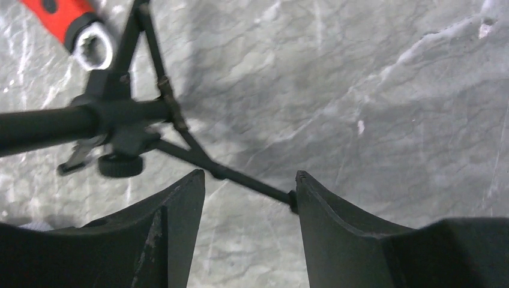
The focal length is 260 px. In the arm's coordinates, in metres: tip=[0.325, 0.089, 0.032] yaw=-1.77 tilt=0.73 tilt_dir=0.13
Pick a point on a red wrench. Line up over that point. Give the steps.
Red wrench: at (69, 19)
Where the gripper would land: (249, 175)
Offset right in the image ≈ -0.124 m
Offset up in the image ≈ 0.095 m
Image right, in the arm's axes = (cos(yaw), sin(yaw)) = (cos(-1.77), sin(-1.77)) = (-0.198, -0.980)
Image up, in the arm's axes = (-sin(yaw), cos(yaw)) = (0.980, -0.198)
Move = offset right × image right + offset up × image up = -0.124 × (-0.198, -0.980) + 0.095 × (0.980, -0.198) = (0.118, 0.103) m
Target = tip + move = (0.325, 0.089) + (0.118, 0.103) = (0.443, 0.192) m
Distance to move = √(0.118² + 0.103²) = 0.157 m
Lined up before moving (within 0.02 m)? 0.157 ≥ 0.02, so no
